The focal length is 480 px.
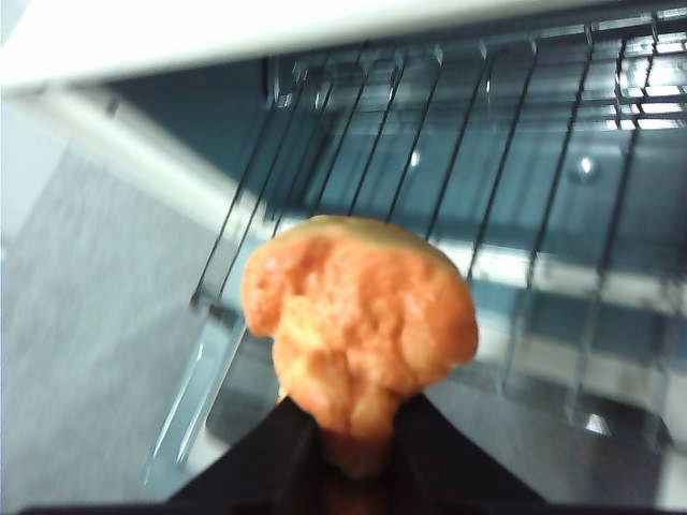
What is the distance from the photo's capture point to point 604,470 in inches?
8.12

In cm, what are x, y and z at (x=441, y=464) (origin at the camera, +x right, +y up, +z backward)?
(1.4, -3.2, -7.4)

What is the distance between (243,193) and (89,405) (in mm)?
259

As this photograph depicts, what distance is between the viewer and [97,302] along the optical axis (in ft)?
1.562

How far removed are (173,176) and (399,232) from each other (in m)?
0.202

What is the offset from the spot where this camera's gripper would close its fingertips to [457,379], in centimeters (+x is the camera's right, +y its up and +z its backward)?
(5.5, -3.5, -13.2)

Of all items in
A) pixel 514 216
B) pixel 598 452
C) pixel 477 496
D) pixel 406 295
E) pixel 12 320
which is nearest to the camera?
pixel 477 496

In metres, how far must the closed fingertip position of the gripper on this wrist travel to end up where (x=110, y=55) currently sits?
0.114

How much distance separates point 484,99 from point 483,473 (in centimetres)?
25.7

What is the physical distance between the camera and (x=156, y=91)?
241 mm

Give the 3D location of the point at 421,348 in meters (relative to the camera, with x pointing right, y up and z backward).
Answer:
(0.012, -0.016, -0.085)

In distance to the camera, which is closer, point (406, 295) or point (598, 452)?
point (406, 295)

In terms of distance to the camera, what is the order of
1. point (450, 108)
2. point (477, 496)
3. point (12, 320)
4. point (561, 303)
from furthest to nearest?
1. point (12, 320)
2. point (450, 108)
3. point (561, 303)
4. point (477, 496)

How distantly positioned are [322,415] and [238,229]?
24.9cm

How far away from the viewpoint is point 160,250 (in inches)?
17.90

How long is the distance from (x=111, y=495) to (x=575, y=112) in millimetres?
403

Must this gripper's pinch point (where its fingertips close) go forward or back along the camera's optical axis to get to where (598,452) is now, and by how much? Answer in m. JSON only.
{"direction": "forward", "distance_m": 0.087}

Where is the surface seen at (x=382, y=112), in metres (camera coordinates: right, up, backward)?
(0.020, 0.096, -0.324)

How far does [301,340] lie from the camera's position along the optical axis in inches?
3.38

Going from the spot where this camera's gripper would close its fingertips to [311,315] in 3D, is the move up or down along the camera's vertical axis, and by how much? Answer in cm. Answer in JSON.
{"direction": "up", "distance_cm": 1.9}

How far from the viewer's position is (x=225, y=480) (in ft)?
0.235

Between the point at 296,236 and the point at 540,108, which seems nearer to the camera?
the point at 296,236

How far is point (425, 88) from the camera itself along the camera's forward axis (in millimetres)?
302

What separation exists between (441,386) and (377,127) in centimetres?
17.5

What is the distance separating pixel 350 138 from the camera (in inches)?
13.23

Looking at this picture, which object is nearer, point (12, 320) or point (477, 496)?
point (477, 496)

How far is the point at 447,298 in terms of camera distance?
0.088 metres
